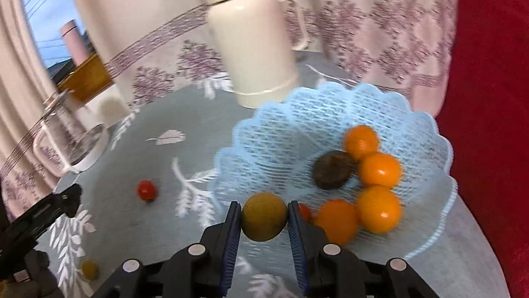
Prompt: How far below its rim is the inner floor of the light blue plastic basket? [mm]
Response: 52

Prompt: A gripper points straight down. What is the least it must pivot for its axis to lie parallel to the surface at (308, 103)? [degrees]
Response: 30

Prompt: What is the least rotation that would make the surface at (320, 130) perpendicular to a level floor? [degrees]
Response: 51

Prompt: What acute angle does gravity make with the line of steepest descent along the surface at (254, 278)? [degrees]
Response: 90

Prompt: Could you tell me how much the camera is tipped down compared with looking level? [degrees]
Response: 42

